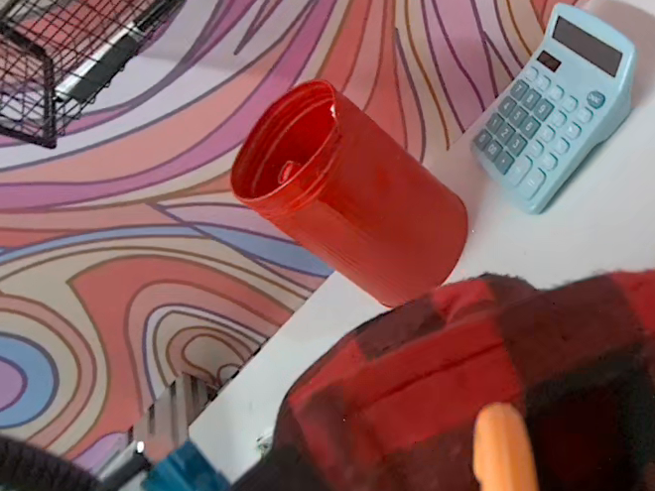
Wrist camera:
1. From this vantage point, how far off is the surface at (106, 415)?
Its depth is about 76.9 centimeters.
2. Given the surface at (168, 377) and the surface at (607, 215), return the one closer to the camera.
The surface at (607, 215) is nearer.
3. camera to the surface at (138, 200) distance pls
It's roughly 66.1 centimeters from the lens.
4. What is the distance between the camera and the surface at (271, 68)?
Looks like 62.0 centimeters.
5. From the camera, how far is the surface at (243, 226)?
Its depth is about 69.5 centimeters.
